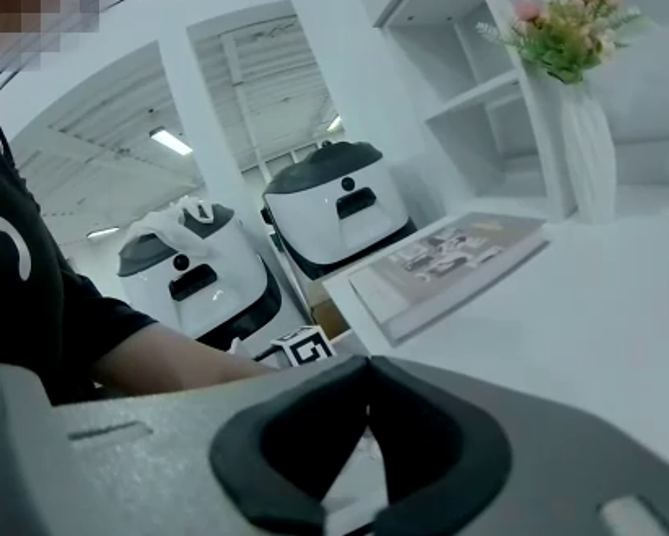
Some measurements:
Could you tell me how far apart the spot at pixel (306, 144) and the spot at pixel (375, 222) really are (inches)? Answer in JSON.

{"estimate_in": 126.1}

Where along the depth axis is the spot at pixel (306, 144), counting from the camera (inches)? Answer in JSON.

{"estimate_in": 140.2}

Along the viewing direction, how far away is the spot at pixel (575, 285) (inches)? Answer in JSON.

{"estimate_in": 7.7}

